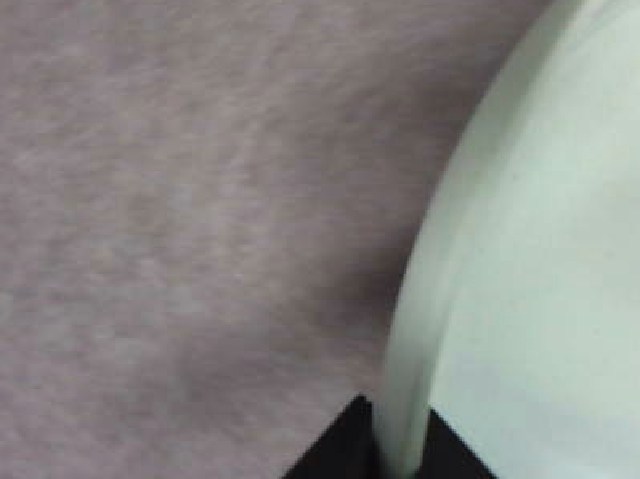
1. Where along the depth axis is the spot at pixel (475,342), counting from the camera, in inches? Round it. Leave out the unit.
5
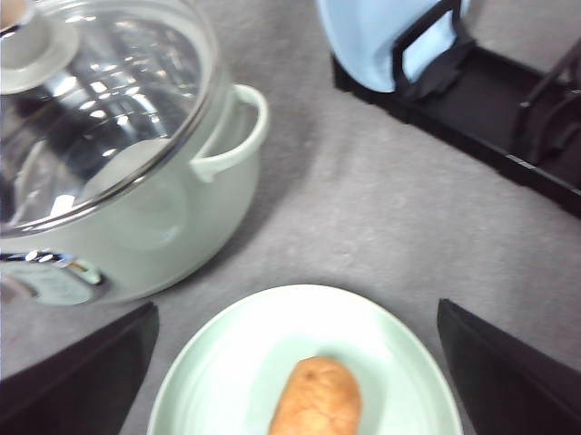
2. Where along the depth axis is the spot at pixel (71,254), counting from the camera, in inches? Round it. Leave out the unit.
10
